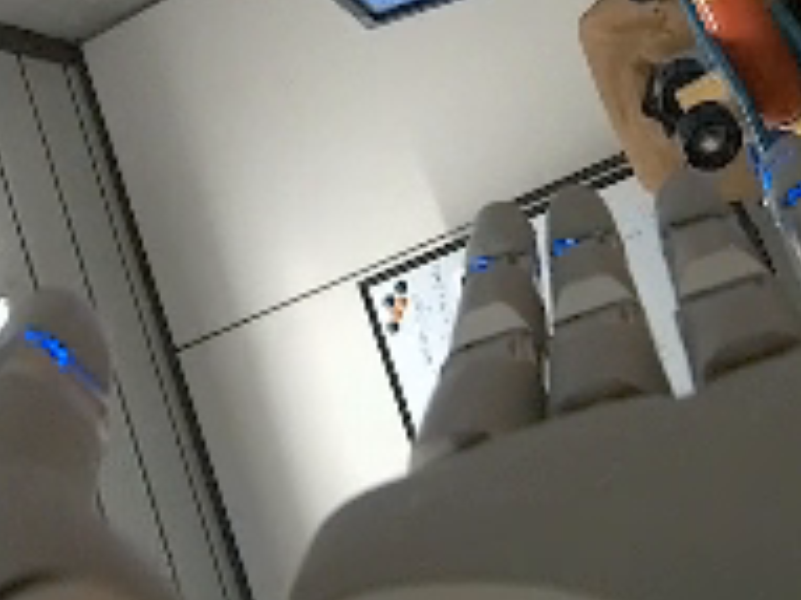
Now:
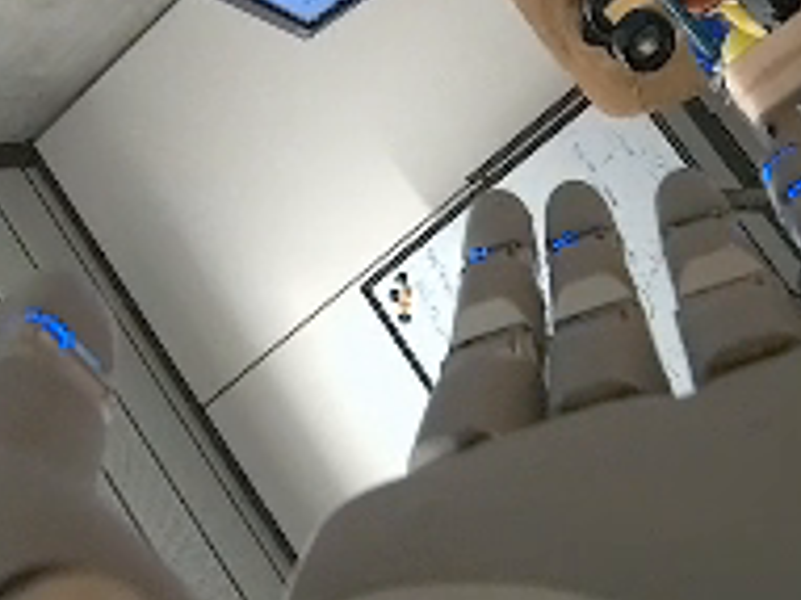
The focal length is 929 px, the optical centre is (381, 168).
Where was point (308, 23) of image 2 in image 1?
[375, 13]
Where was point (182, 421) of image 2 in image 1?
[153, 358]
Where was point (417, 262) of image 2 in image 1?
[420, 277]
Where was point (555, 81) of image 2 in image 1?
[603, 142]
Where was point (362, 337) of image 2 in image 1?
[350, 333]
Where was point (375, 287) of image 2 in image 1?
[373, 288]
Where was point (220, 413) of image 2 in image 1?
[194, 359]
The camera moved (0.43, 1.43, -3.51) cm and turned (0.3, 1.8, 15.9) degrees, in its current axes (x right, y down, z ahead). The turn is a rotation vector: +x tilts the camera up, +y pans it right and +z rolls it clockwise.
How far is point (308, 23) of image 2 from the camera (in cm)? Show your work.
In image 1: (375, 13)
Lens distortion: small, but non-square pixels can throw off triangulation
Estimated depth ≈ 125.1 cm
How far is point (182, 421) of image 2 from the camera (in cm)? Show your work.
In image 1: (153, 358)
Lens distortion: small, but non-square pixels can throw off triangulation
Estimated depth ≈ 248.4 cm
